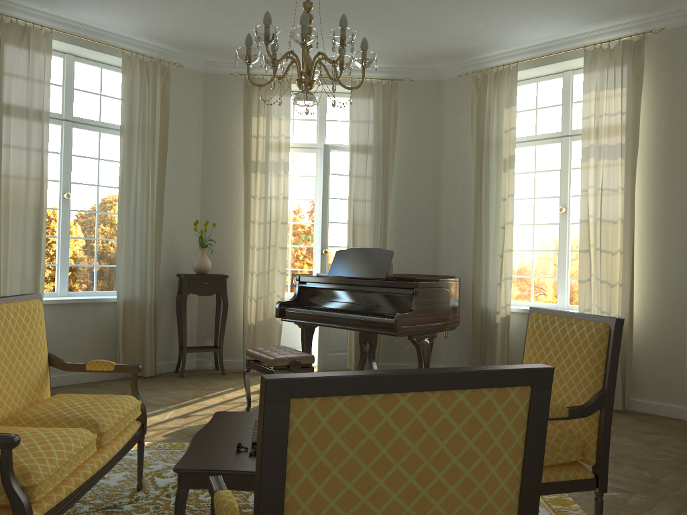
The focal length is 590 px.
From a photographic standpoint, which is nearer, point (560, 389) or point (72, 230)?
point (560, 389)

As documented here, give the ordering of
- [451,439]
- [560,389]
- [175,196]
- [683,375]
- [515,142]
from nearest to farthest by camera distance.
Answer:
[451,439] < [560,389] < [683,375] < [515,142] < [175,196]

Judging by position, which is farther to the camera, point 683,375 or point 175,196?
point 175,196

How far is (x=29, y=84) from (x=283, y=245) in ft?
9.80

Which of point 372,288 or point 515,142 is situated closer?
point 372,288

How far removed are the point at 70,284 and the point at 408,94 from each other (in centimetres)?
436

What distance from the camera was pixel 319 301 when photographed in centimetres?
563

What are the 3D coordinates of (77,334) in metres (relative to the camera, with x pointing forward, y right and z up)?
(6.02, -2.69, -0.78)

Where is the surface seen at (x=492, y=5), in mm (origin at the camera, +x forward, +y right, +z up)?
(5251, 1317, 2223)

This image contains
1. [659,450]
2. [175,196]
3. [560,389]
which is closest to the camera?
[560,389]

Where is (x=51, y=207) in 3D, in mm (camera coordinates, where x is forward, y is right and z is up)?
(6122, -3007, 514)

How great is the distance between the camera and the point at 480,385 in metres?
1.28

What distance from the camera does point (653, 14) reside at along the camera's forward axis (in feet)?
17.5

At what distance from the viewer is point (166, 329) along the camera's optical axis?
6.73 m

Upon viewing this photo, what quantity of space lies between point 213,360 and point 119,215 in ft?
6.64

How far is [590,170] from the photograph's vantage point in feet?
18.8

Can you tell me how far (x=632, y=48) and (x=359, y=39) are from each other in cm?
259

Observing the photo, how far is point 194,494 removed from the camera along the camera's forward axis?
327cm

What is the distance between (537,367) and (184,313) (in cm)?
556

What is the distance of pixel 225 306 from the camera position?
6646 millimetres

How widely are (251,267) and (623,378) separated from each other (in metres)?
4.00

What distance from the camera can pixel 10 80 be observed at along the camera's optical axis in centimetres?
537

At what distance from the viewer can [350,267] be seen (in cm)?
549
